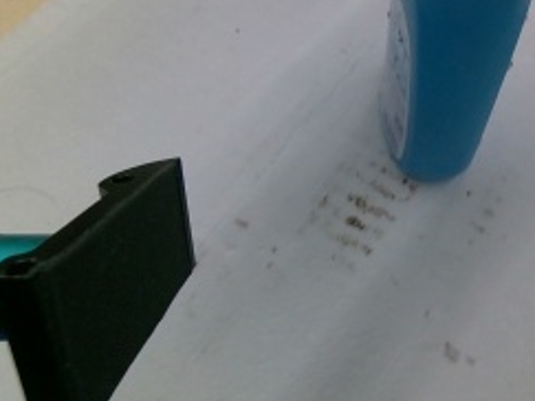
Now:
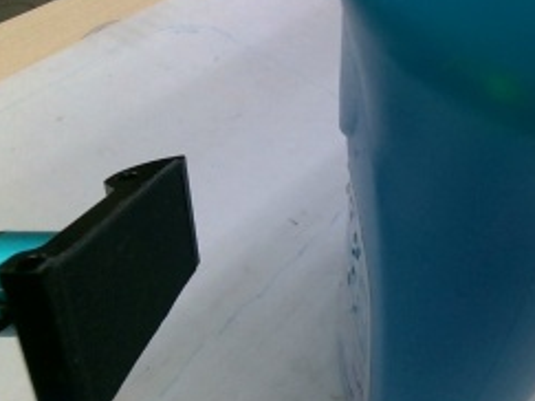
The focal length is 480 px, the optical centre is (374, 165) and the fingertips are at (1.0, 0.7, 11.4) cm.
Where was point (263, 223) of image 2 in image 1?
[322, 52]
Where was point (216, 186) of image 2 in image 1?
[285, 29]
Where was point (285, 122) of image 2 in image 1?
out of view
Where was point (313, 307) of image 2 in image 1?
[363, 103]
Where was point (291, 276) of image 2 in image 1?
[346, 84]
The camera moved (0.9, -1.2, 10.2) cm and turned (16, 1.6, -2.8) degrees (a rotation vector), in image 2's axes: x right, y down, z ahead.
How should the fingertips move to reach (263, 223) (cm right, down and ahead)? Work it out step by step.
Same point in image 1: (322, 52)
Lens distortion: small
Without the rotation = (322, 52) rotated by (-16, -1.6, 2.8) degrees = (312, 185)
Shift in x = 312 − 263 = 49 px
Pixels from centre = 312 − 374 = -62 px
Depth = (focal length × move right − pixels from centre × move ahead) / shift = (480 × 0.9 − (-62) × 10.2) / 49 = (432 − (-632.4)) / 49 = 1064.4 / 49 = 21.7 cm
Right of the camera = (x − centre x) × depth / focal length = (263 − 374) × 21.7 / 480 = -5.0 cm
Down from the camera = (y − centre y) × depth / focal length = (223 − 165) × 21.7 / 480 = 2.6 cm
Offset = (right, down, depth) − fingertips = (-5.0, 2.6, 21.7) − (1.0, 0.7, 11.4) = (-6.0, 1.9, 10.3) cm
Between the fingers? no
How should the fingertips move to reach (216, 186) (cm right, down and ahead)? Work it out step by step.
Same point in image 1: (285, 29)
Lens distortion: small
Without the rotation = (285, 29) rotated by (-16, -1.6, 2.8) degrees = (278, 162)
Shift in x = 278 − 216 = 62 px
Pixels from centre = 278 − 374 = -96 px
Depth = (focal length × move right − pixels from centre × move ahead) / shift = (480 × 0.9 − (-96) × 10.2) / 62 = (432 − (-979.2)) / 62 = 1411.2 / 62 = 22.8 cm
Right of the camera = (x − centre x) × depth / focal length = (216 − 374) × 22.8 / 480 = -7.5 cm
Down from the camera = (y − centre y) × depth / focal length = (186 − 165) × 22.8 / 480 = 1.0 cm
Offset = (right, down, depth) − fingertips = (-7.5, 1.0, 22.8) − (1.0, 0.7, 11.4) = (-8.5, 0.3, 11.4) cm
Between the fingers? no
